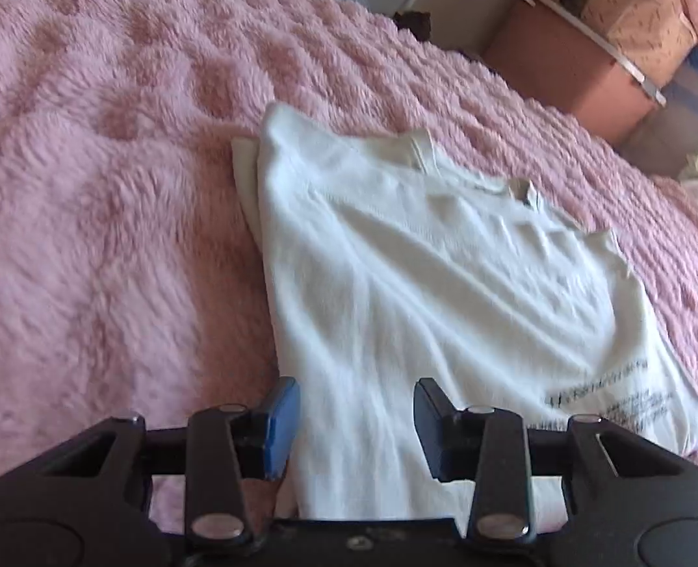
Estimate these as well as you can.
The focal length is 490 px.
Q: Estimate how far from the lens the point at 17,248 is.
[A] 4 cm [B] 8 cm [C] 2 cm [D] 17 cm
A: D
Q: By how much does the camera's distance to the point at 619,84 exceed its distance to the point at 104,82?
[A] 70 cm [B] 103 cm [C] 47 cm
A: B
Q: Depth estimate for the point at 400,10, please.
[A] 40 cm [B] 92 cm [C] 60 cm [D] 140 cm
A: D
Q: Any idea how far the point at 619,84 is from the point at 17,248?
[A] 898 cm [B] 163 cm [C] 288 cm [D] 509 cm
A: B
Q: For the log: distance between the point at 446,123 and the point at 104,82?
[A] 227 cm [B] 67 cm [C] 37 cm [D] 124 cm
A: C
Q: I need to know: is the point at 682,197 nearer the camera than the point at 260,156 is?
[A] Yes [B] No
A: B
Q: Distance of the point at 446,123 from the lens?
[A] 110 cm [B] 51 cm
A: B
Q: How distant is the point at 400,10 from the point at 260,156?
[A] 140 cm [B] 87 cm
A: A
